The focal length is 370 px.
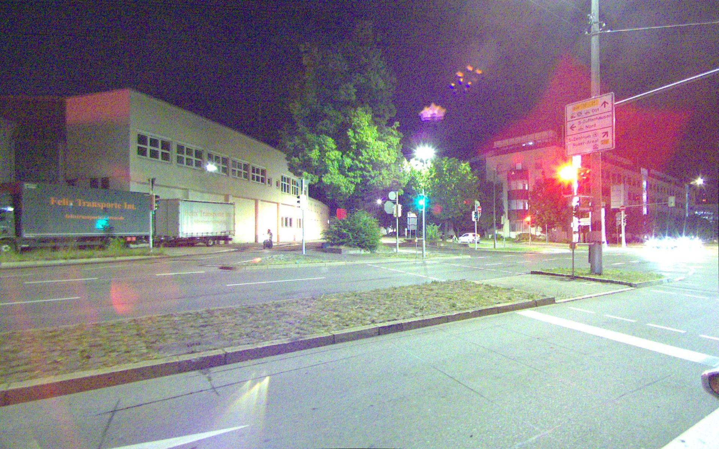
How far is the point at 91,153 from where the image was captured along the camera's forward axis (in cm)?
2871

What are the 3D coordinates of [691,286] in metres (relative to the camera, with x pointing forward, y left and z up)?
(10.07, -9.00, -1.56)

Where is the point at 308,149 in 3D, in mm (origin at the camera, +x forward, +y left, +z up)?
(24177, 3550, 4906)

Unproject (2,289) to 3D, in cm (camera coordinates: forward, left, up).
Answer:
(815, 796, -132)

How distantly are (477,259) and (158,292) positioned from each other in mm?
14675

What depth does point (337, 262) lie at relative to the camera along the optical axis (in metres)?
15.8

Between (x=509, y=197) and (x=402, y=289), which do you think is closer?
(x=402, y=289)

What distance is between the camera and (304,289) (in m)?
8.78

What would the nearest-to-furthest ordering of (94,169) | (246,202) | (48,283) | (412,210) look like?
(48,283)
(94,169)
(246,202)
(412,210)

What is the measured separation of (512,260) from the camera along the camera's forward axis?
60.0 ft

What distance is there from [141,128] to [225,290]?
86.5 ft

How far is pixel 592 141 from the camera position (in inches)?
482

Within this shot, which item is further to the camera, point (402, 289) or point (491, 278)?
point (491, 278)

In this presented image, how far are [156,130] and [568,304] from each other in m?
32.0

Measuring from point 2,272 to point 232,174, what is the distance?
28974 mm

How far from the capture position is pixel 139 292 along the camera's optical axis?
8.04 meters

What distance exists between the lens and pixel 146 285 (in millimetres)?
8898

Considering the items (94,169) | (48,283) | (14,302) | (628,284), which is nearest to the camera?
(14,302)

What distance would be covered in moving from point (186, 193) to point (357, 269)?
25.8 meters

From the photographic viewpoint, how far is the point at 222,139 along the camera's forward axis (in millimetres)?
37543

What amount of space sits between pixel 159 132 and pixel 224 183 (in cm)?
849

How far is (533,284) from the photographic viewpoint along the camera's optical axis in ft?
32.1

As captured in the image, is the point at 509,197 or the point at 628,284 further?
the point at 509,197
